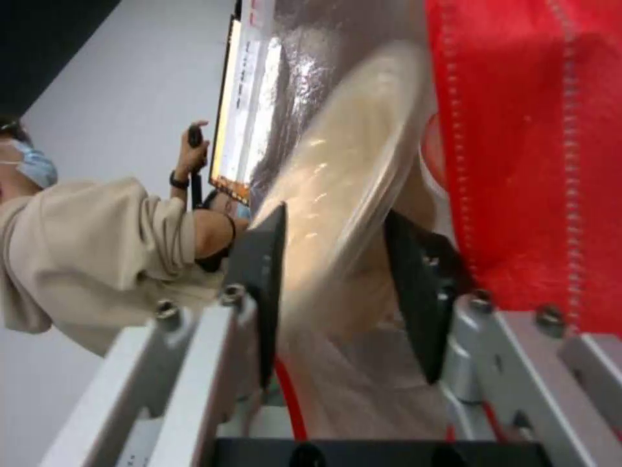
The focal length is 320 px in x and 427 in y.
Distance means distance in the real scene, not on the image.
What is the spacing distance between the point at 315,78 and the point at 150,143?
135.76 inches

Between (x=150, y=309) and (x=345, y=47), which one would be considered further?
(x=150, y=309)

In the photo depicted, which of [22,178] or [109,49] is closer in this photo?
[22,178]

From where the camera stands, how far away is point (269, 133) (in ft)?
1.184

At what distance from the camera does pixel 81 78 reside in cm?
322.7

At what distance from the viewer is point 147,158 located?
3.182 meters

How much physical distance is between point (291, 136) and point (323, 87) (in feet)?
0.175

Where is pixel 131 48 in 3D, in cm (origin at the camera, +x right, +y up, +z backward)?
(-207.9, 161.4, -357.8)

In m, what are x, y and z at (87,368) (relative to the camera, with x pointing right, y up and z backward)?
(-1.630, -0.727, -2.255)

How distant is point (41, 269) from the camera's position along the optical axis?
703mm

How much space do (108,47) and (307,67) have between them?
13.484 ft

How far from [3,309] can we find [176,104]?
10.472 feet

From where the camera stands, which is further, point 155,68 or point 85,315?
point 155,68

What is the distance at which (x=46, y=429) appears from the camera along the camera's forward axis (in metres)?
2.056

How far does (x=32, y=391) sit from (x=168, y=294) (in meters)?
2.175

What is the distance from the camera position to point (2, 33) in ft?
9.529

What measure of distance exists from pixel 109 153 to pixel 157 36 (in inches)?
53.02

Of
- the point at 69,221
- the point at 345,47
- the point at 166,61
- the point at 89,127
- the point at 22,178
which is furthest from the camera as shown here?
the point at 166,61

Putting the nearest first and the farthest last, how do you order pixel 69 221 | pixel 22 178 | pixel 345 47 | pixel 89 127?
pixel 345 47 < pixel 69 221 < pixel 22 178 < pixel 89 127

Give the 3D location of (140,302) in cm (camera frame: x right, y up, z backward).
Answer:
(-40.0, -11.7, -72.8)

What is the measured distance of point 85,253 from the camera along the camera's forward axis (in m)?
0.682

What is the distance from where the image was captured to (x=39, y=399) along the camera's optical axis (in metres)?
2.108

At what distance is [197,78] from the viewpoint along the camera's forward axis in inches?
143.90
